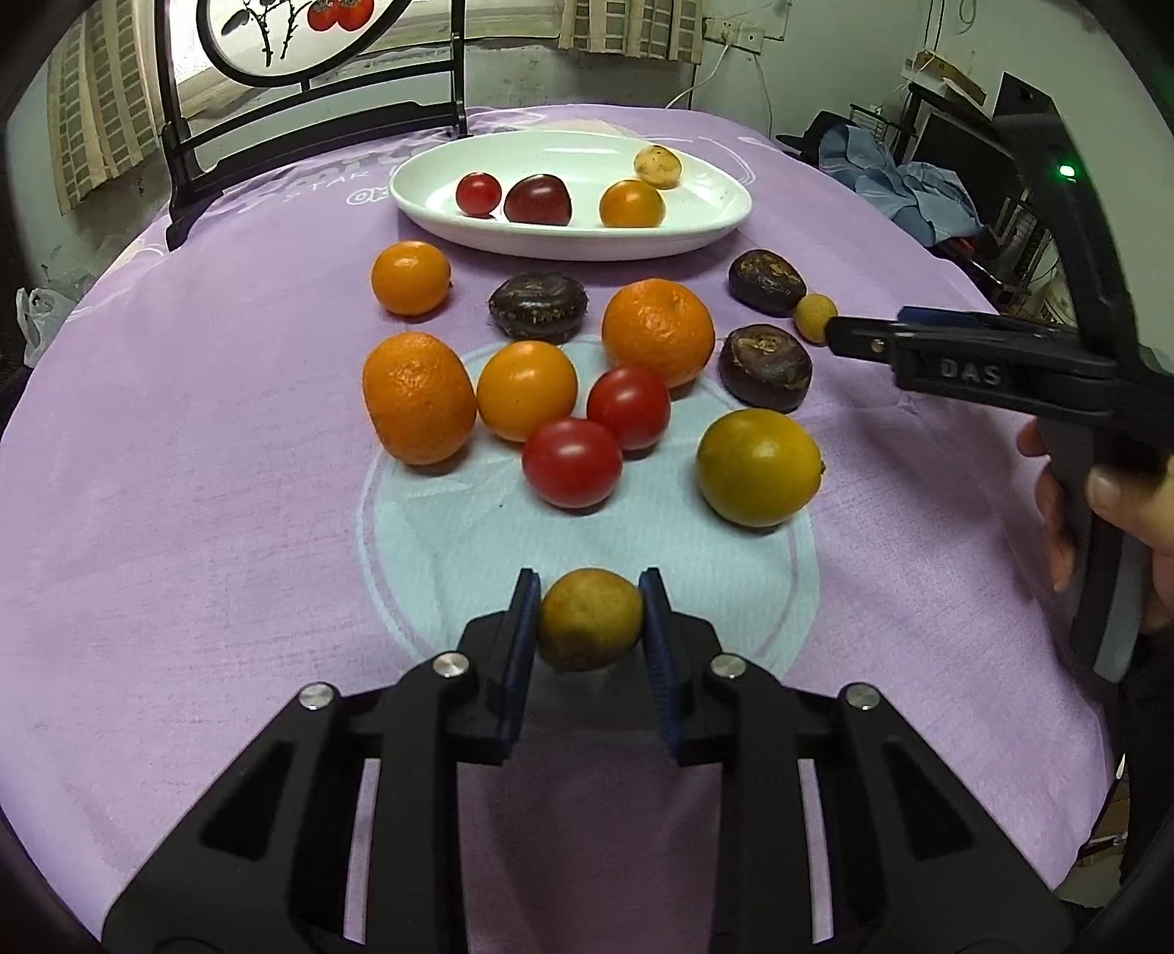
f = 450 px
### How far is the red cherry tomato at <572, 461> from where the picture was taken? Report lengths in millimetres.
132 mm.

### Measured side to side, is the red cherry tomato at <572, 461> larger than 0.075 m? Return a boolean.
False

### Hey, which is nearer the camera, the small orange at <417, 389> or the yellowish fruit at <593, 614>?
The yellowish fruit.

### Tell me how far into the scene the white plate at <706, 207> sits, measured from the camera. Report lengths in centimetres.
29.6 cm.

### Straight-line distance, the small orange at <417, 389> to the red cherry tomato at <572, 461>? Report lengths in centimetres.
5.1 cm.

